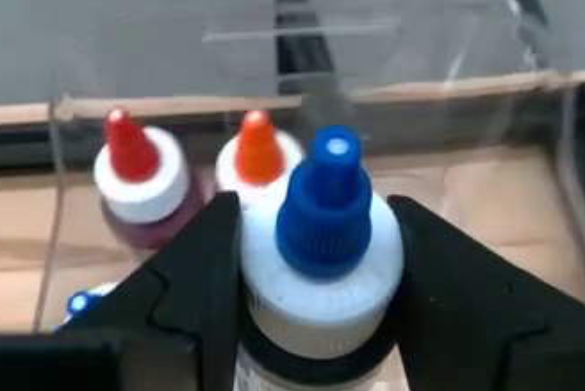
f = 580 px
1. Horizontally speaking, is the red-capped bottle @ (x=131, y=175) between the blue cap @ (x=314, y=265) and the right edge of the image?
no
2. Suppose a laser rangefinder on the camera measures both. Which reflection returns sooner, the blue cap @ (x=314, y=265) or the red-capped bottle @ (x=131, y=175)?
the blue cap
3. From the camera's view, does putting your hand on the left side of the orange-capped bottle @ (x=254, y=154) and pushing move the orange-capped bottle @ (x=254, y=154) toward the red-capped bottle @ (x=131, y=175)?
no
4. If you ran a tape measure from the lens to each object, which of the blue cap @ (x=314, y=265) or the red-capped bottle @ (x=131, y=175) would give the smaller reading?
the blue cap
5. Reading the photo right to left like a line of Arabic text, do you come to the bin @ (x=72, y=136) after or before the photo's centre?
after
